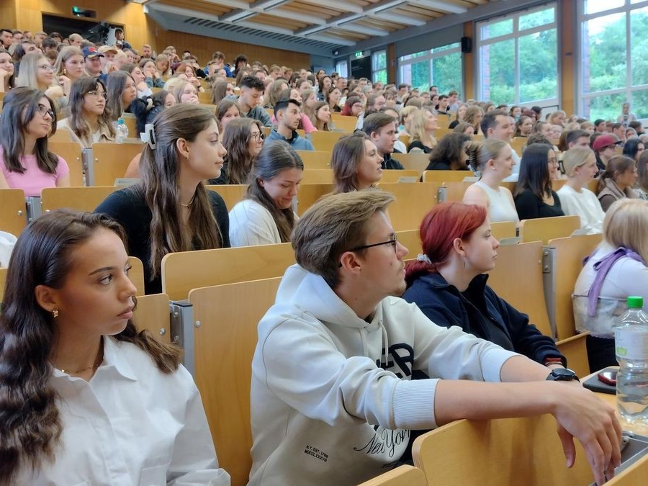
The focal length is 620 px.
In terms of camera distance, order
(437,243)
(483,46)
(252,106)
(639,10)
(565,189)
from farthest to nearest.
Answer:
(483,46), (639,10), (252,106), (565,189), (437,243)

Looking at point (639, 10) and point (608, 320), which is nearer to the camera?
point (608, 320)

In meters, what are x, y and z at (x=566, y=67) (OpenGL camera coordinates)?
(4.86, 3.52, -12.36)

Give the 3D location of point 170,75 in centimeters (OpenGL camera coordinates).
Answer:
(-213, 232, -856)

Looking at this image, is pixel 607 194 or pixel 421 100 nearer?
pixel 607 194

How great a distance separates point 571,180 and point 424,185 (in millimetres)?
1129

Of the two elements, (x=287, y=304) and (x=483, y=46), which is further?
(x=483, y=46)

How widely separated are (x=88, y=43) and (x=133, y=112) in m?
3.22

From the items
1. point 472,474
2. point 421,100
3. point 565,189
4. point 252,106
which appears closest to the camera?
point 472,474

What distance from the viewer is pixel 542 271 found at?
277 centimetres

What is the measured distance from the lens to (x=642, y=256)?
8.48 feet

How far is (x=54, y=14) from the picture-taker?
41.6 feet

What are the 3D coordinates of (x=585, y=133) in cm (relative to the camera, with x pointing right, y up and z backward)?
(231, 97, -546)

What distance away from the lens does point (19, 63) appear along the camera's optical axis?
5039 millimetres

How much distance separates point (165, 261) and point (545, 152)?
2.78 metres

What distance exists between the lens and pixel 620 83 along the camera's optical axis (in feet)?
38.4

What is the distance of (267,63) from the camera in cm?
1659

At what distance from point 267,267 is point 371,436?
961mm

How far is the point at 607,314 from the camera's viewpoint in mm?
2594

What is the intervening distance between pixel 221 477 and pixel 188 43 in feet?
49.9

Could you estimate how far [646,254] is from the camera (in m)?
2.59

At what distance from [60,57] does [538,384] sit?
5826mm

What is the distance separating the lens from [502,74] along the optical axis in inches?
540
